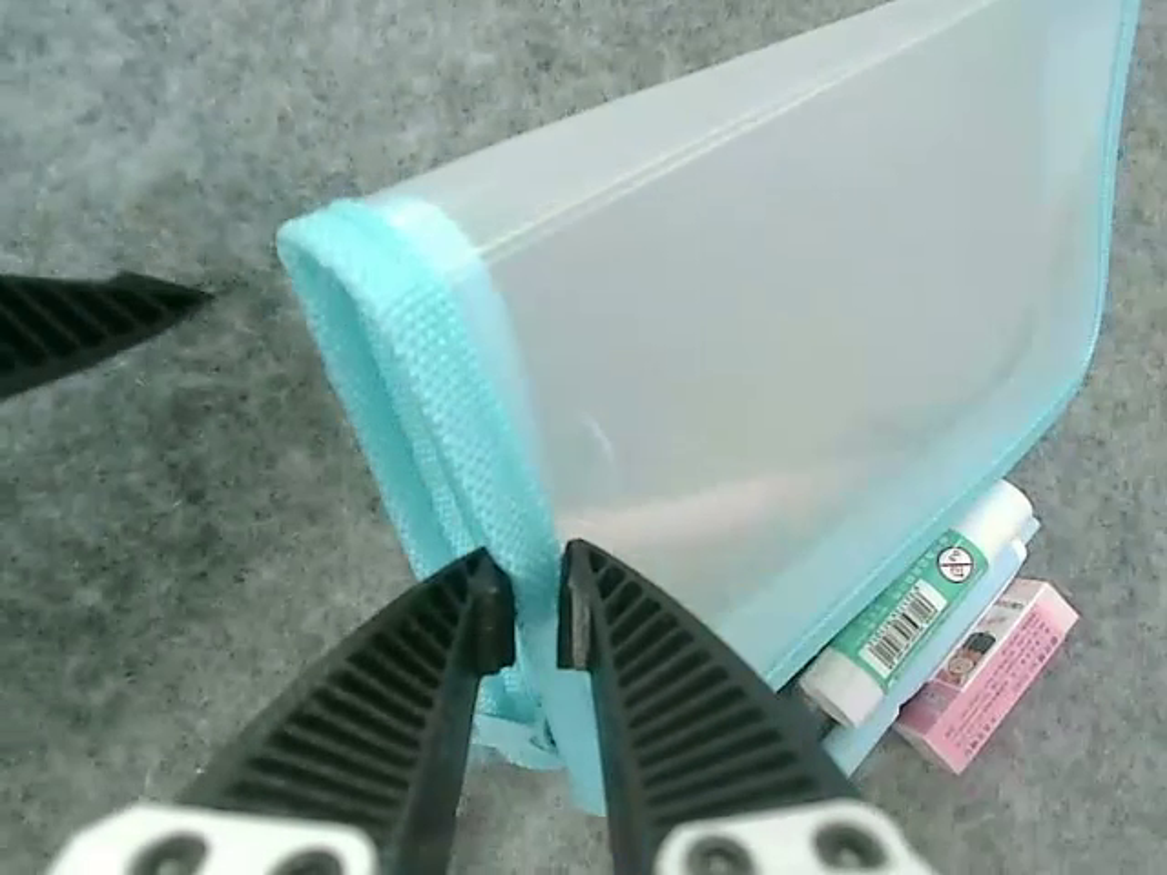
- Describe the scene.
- A black gripper is holding the turquoise edge of a translucent pouch over a speckled grey surface. Beside the pouch lie a green and white tube with a barcode and a small pink box. Another dark, pointed, ridged tip is visible at the left.
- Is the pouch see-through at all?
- Yes, it's translucent.
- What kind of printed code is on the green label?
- Barcode
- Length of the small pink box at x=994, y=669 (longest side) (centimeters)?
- about 6.0 centimeters
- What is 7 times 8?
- It's 56.
